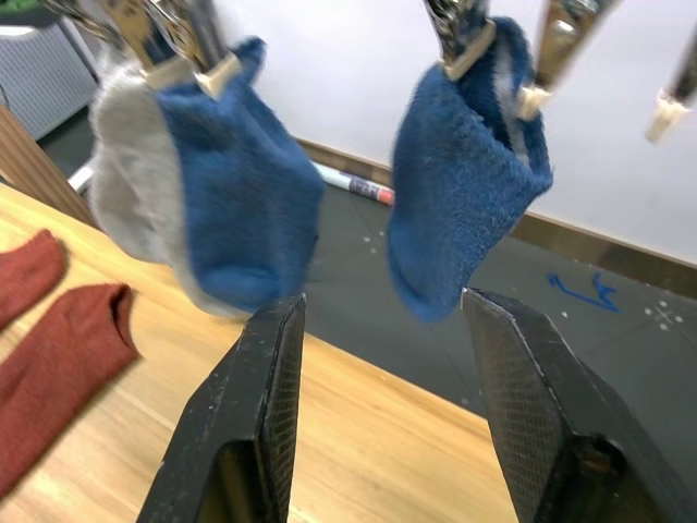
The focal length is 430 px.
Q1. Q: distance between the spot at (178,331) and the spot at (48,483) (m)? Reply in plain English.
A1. In the real scene, the spot at (178,331) and the spot at (48,483) are separated by 0.127 m, point to point.

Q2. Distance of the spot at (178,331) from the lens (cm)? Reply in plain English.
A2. Measured from the camera, the spot at (178,331) is 34.2 cm away.

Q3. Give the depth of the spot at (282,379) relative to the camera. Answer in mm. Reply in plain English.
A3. The camera sees the spot at (282,379) at a depth of 70 mm.

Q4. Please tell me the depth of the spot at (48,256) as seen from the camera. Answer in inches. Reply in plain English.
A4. The estimated depth of the spot at (48,256) from the camera is 15.3 in.

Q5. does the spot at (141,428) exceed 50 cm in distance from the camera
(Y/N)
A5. N

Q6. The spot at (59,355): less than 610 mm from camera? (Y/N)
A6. Y

